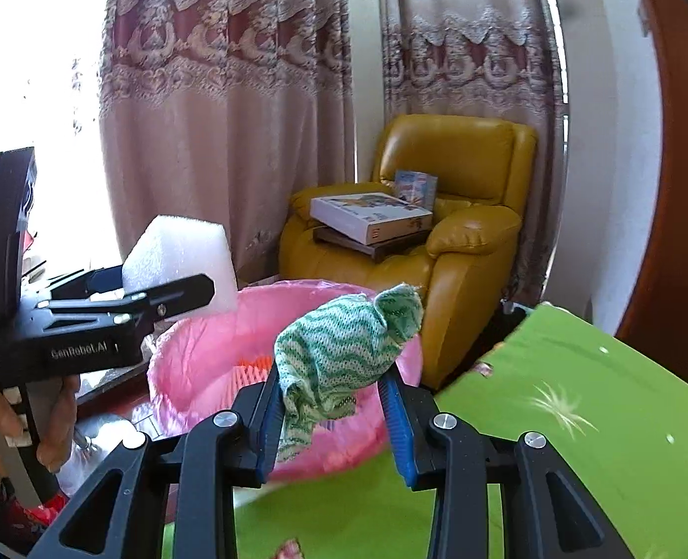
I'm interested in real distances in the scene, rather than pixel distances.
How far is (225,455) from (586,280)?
1.577 metres

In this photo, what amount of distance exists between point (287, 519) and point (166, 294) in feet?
0.522

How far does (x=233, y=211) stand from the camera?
124.4 cm

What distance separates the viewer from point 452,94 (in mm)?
1461

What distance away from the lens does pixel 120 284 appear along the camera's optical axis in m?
0.184

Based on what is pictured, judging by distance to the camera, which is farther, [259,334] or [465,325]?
[465,325]

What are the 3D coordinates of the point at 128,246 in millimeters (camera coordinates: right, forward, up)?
(-737, 858, 120)

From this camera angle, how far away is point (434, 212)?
1.318 meters

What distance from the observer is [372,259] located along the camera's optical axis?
1009 mm

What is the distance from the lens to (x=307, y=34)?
3.636ft

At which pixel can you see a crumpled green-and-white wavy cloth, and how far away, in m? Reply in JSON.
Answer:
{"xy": [341, 351], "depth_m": 0.102}

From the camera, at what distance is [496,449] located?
67mm

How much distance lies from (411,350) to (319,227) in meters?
0.976

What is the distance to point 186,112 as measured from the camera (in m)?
0.883

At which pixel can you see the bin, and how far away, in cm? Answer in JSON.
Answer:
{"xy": [198, 351], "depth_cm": 31.0}

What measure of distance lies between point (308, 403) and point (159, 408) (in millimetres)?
165

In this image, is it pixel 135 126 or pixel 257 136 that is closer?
pixel 135 126

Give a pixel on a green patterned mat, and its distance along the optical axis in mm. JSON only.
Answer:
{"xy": [575, 407], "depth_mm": 207}

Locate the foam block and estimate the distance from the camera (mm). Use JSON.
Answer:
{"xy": [183, 247], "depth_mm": 159}

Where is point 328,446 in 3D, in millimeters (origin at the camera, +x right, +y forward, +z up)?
(-9, 173, -105)

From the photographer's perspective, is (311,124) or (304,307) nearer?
(304,307)
